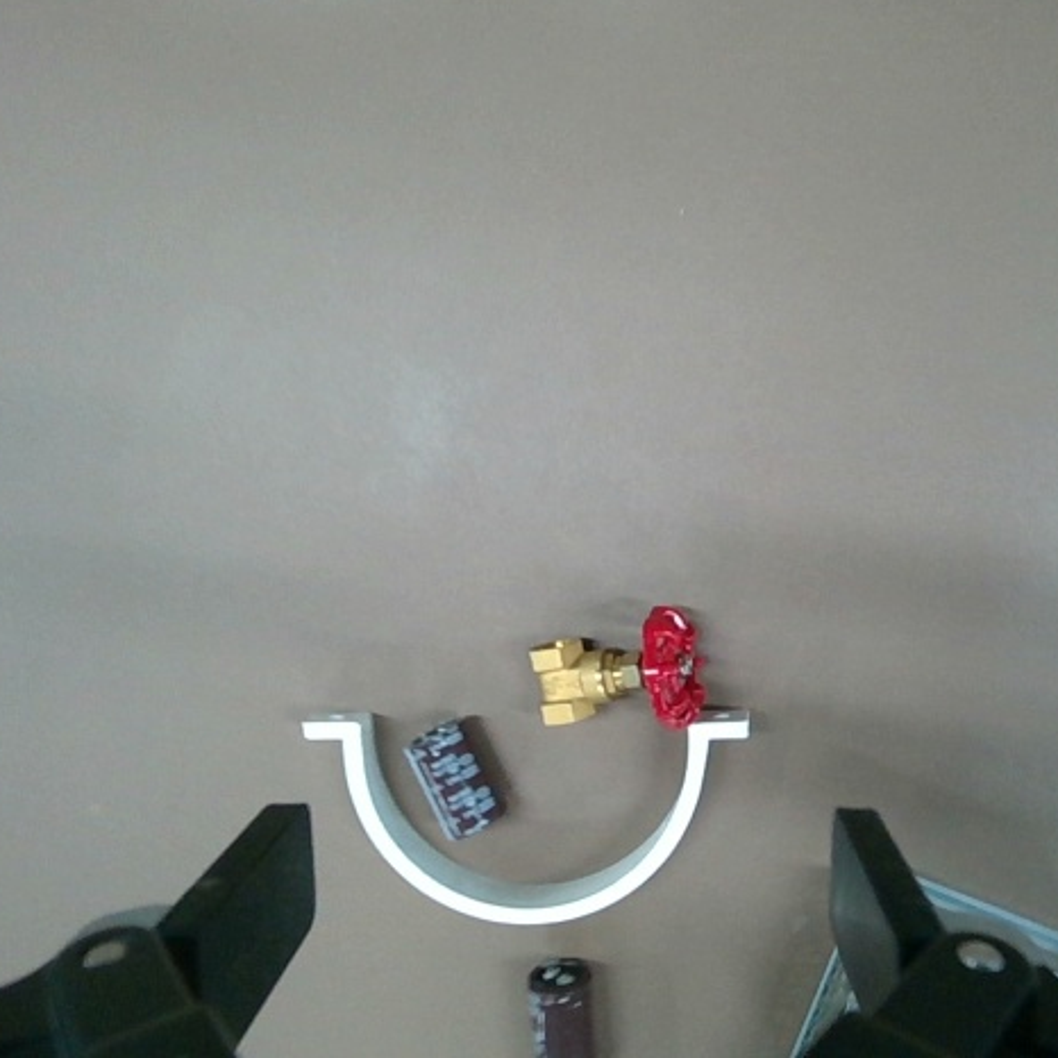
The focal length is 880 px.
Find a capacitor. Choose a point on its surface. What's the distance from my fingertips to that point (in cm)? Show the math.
Where the fingertips would meet: pixel (571, 855), depth: about 16.4 cm
Capacitor: pixel (557, 1006), depth: about 38.7 cm
Ahead = object depth - fingertip depth = 38.7 - 16.4 = 22.3 cm
Right of the fingertips: about -2.1 cm
Down from the fingertips: about 15.2 cm
Distance = sqrt(ahead^2 + right^2 + down^2) = sqrt(22.3^2 + (-2.1)^2 + 15.2^2) = 27.1 cm
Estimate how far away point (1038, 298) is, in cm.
38.0
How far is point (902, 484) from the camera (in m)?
0.388
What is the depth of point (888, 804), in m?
0.393
